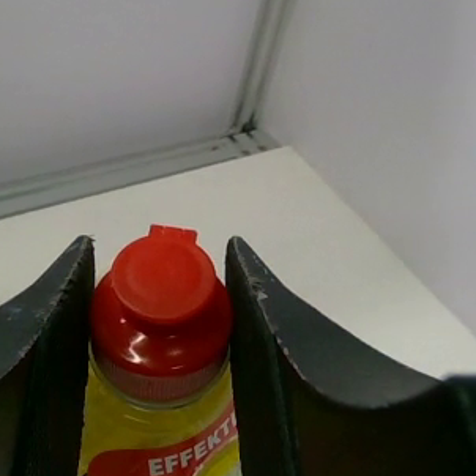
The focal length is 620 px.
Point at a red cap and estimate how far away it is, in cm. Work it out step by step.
Pixel: (161, 304)
Opposite edges: (161, 226), (161, 402)
Span in the image = 402 - 226 = 176 px
Actual span ~ 3.4 cm
Depth = focal length * actual span / span in the image = 620 * 3.4 / 176 = 12.0 cm
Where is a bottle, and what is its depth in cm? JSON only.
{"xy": [161, 442], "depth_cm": 12.6}
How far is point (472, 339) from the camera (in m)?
0.645
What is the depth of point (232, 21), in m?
0.794
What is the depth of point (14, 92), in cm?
70.2
